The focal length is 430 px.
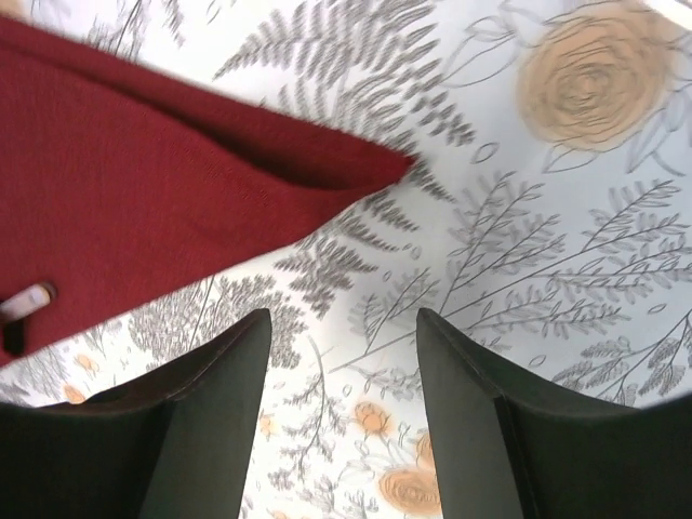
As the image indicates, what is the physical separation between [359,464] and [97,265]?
18.0 cm

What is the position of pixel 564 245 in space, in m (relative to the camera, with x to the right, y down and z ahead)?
(0.078, -0.007, 0.151)

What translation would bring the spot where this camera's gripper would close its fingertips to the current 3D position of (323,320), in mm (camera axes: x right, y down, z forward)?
(-9, 7, 50)

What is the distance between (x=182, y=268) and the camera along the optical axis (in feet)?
0.677

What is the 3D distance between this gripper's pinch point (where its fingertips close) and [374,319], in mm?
44

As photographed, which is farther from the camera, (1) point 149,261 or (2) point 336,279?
(1) point 149,261

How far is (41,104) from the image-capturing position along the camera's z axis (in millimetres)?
190

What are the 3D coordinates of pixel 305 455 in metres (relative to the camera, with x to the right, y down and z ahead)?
(-0.024, 0.113, 0.249)

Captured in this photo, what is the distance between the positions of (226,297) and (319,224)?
0.069 metres

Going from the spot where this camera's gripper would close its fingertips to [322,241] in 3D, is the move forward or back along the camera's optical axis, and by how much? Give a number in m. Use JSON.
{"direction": "forward", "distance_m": 0.031}

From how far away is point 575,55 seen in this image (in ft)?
0.412

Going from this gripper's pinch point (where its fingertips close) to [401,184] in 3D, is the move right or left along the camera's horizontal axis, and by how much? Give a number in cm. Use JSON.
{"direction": "right", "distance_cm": 2.2}

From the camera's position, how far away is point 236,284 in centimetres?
20.6

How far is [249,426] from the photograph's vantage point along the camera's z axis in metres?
0.118

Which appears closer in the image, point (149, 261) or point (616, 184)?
point (616, 184)

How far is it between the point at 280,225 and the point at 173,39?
8.1 centimetres

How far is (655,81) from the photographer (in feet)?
0.403

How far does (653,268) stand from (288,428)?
194 millimetres

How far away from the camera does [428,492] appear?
0.231 m

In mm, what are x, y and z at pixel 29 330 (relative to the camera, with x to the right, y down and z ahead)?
(-203, 42, 269)

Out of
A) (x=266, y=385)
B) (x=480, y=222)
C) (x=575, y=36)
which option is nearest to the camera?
(x=575, y=36)

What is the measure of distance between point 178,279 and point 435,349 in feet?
0.475

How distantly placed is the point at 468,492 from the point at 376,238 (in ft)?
0.341

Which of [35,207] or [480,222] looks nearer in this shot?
[480,222]

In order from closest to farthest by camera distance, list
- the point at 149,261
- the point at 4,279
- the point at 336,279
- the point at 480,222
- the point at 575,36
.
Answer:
1. the point at 575,36
2. the point at 480,222
3. the point at 336,279
4. the point at 149,261
5. the point at 4,279

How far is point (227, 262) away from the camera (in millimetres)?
194

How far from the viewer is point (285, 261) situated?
0.626 feet
